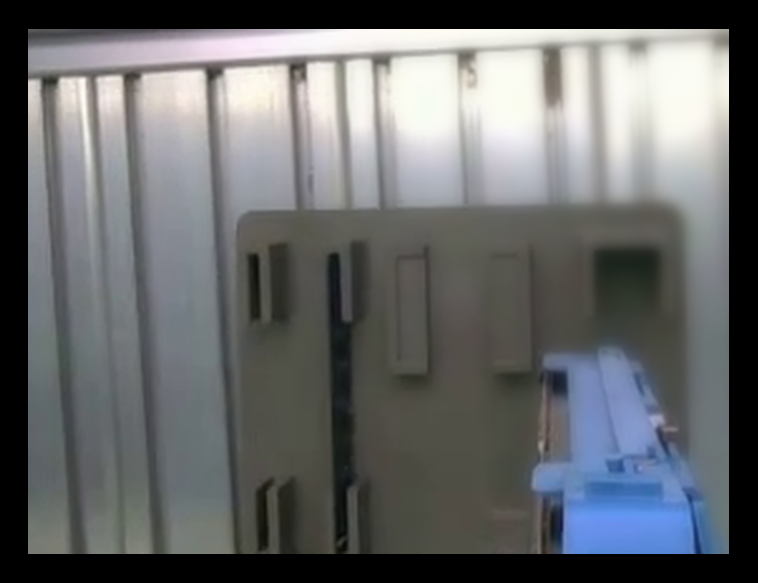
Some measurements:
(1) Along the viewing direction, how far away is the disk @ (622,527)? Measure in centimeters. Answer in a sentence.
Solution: That's 13.4 cm.
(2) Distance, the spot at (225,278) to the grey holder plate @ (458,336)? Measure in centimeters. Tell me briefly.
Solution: Best guess: 11.6 cm.
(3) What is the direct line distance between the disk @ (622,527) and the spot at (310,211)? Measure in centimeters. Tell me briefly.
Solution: Roughly 35.3 cm.
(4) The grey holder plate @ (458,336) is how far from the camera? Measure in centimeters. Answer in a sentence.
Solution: Its depth is about 46.2 cm.
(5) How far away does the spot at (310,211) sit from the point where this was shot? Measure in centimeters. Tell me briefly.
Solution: Approximately 47.4 cm.
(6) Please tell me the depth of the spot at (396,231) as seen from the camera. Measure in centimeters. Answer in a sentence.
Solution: The depth is 46.5 cm.
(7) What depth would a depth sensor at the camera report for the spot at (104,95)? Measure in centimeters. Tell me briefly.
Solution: Roughly 49.5 cm.
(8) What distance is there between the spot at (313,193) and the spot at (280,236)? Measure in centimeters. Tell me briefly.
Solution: roughly 2.5 cm
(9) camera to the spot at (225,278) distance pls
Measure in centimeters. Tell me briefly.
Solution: 49.4 cm from the camera.
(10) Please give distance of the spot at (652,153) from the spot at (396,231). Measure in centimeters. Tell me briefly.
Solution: ~12.4 cm
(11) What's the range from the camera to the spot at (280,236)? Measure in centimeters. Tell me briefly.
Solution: 47.7 cm.
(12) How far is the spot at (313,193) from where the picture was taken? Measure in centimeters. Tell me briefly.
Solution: Roughly 48.1 cm from the viewpoint.
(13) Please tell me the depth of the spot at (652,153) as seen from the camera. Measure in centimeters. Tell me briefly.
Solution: About 44.8 cm.
